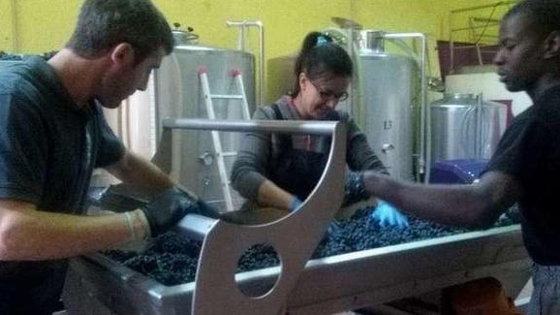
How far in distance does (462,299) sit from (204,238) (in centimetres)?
89

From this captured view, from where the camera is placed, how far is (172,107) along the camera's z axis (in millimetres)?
3686

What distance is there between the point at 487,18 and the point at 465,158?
1.82 m

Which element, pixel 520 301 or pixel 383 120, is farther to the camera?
pixel 383 120

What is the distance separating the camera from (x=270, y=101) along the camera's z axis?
4723mm

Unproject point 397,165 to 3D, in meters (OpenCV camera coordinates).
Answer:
(0.90, 0.06, 4.84)

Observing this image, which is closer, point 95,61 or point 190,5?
point 95,61

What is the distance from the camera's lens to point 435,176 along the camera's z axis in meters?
4.56

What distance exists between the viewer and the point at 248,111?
3.97m

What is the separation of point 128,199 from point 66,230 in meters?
0.57

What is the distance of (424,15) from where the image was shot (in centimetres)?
587

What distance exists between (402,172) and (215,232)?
395 cm

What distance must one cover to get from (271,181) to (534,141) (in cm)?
87

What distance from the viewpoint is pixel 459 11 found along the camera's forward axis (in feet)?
20.0

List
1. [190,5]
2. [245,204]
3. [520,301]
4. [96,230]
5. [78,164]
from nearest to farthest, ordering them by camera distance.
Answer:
[96,230]
[78,164]
[245,204]
[520,301]
[190,5]

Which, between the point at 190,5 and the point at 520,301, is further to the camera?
the point at 190,5

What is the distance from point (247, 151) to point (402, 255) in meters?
0.72

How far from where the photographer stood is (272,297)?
1.21m

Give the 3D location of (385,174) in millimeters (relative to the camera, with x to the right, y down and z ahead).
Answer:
(265, 44, 1592)

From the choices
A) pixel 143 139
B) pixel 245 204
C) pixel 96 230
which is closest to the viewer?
pixel 96 230

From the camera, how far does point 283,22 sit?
4902 mm

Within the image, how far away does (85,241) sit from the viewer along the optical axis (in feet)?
3.73

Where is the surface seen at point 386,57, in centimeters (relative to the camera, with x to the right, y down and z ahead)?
(78, -73, 464)
